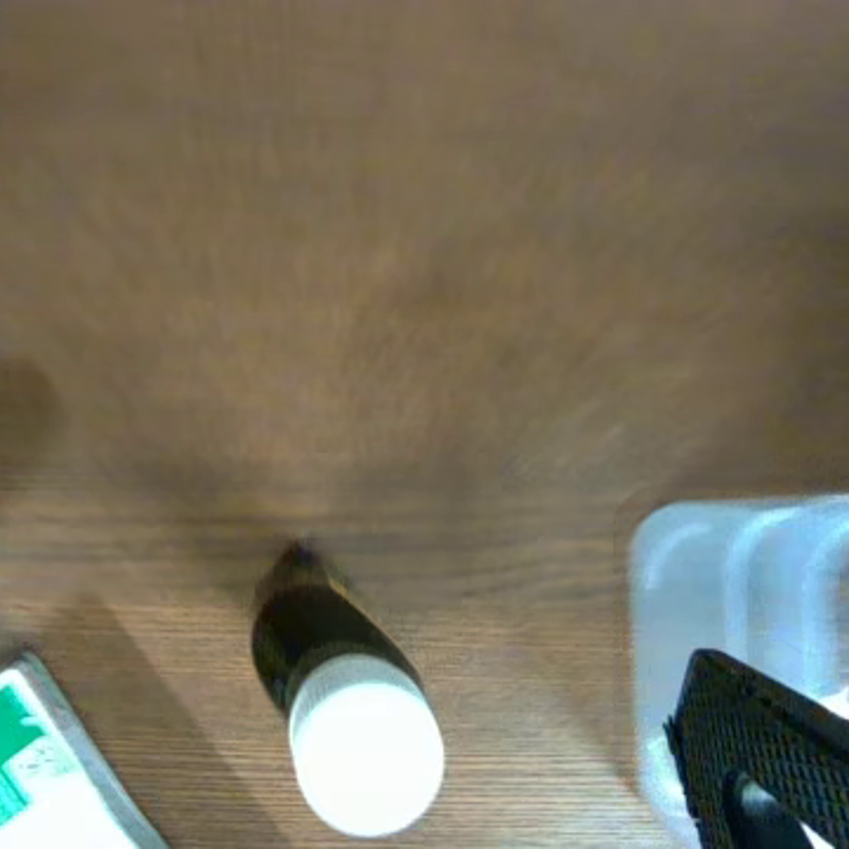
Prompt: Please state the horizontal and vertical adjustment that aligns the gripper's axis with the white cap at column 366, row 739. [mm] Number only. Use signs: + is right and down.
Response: 11, 49

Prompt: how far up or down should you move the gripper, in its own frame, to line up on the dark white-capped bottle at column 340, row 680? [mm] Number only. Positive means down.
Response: 43

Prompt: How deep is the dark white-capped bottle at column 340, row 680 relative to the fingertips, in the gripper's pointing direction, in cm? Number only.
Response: 4.7

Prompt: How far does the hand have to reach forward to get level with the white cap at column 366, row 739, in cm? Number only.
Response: 3.7

